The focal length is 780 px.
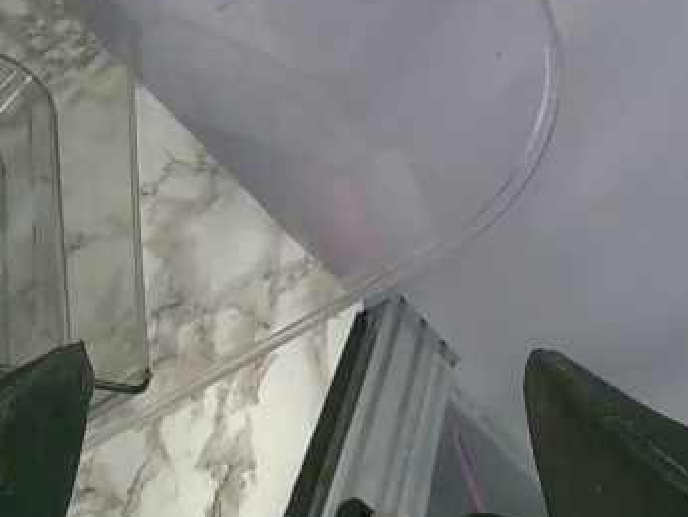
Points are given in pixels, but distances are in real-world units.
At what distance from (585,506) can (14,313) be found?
14.34 inches

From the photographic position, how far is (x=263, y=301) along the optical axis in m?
0.566

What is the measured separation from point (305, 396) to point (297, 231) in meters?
0.147

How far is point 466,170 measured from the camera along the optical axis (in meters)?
0.588

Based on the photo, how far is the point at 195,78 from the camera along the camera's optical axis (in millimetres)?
594

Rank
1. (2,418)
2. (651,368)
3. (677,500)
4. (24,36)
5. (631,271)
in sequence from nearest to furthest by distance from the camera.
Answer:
1. (677,500)
2. (2,418)
3. (24,36)
4. (631,271)
5. (651,368)

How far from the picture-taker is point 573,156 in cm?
56.8

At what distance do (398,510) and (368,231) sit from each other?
0.723ft

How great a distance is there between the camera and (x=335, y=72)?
1.864 ft

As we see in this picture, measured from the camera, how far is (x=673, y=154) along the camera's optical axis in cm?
54.8

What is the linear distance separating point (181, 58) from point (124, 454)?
12.00 inches

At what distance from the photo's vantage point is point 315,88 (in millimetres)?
579

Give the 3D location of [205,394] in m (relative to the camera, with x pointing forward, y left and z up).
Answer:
(0.486, 0.086, -0.085)

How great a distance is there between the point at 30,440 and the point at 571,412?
8.3cm

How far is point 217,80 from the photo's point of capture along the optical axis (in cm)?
59.2

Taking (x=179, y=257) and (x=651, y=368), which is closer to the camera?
(x=179, y=257)

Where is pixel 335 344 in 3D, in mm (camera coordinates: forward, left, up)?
(607, 7, -67)

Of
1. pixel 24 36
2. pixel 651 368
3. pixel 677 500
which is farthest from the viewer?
pixel 651 368

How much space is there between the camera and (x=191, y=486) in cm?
44.7

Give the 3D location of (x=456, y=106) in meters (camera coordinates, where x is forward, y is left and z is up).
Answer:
(0.562, -0.081, 0.109)

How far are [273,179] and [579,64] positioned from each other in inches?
9.78

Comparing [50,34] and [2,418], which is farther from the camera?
[50,34]

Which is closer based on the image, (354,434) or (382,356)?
(354,434)
